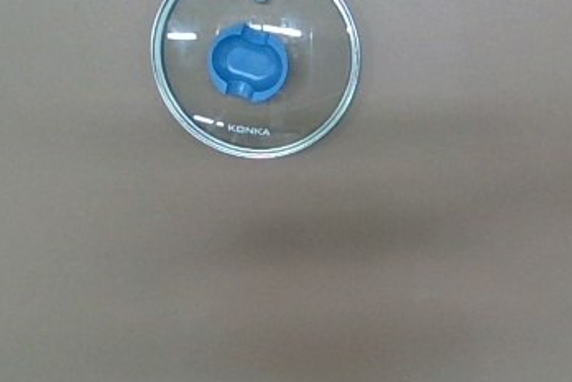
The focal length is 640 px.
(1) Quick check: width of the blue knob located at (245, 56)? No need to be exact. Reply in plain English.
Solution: Close to 0.06 m.
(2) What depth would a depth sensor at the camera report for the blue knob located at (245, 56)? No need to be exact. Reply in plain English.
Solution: Roughly 0.50 m from the viewpoint.
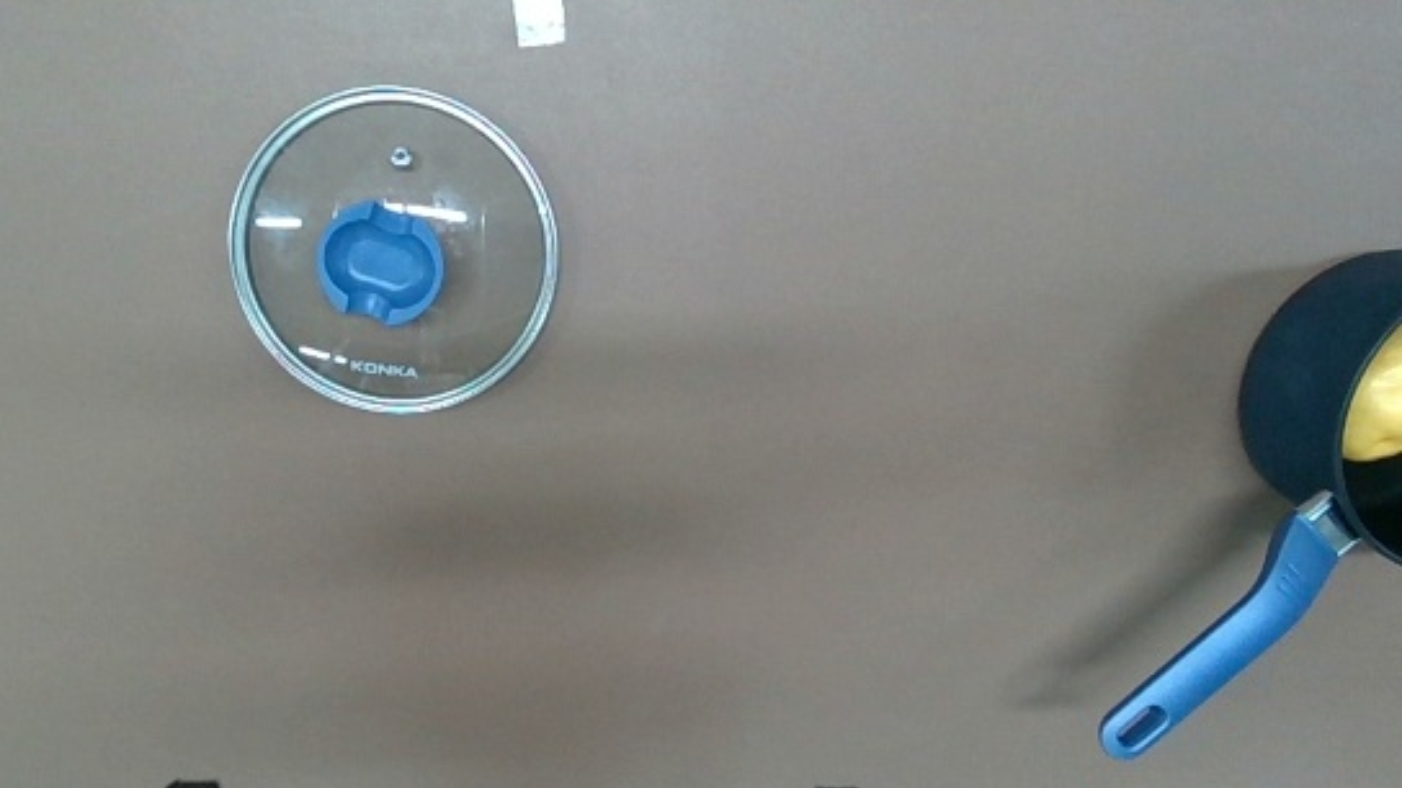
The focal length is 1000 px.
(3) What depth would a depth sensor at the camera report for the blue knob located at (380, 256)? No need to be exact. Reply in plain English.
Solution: Roughly 0.50 m from the viewpoint.
